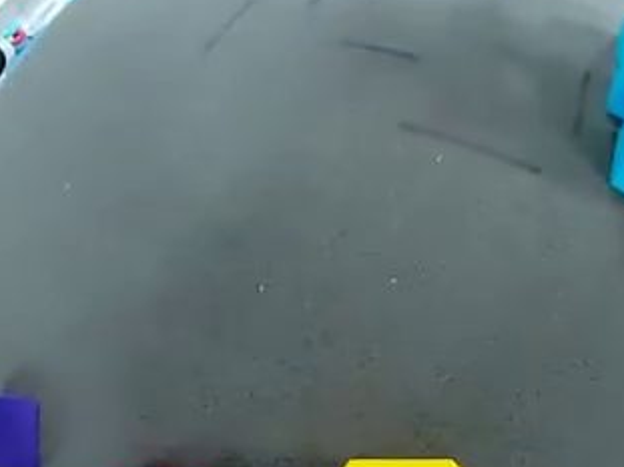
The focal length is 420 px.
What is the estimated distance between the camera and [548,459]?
9.8cm

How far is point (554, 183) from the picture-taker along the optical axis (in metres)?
0.134

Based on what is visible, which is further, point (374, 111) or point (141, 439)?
point (374, 111)

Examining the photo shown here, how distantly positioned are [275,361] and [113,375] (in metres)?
0.062

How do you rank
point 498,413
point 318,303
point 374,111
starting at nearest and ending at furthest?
point 498,413 < point 318,303 < point 374,111

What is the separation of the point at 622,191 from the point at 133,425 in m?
0.195

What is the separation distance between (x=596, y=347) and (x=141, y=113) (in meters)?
0.204

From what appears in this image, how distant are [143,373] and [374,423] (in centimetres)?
7.9

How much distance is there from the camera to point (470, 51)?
0.164 m

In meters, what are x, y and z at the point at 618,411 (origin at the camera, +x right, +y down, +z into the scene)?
(0.097, 0.053, 0.099)

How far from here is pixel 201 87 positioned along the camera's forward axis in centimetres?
17.7

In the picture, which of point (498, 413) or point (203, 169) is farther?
point (203, 169)

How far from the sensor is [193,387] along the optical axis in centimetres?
12.6

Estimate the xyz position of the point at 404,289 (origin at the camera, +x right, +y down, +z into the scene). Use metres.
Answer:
(0.028, 0.017, 0.127)

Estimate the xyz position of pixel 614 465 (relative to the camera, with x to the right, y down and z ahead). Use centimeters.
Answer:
(9.4, 7.0, 9.2)

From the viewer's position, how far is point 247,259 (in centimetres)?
14.0

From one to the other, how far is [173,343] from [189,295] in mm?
17

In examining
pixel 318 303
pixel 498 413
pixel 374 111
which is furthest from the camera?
pixel 374 111

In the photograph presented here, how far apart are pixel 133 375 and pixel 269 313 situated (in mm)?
54

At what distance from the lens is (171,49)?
0.194 m

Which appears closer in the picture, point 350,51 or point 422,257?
point 422,257

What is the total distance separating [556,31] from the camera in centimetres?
16.6

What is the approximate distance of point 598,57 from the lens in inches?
6.21
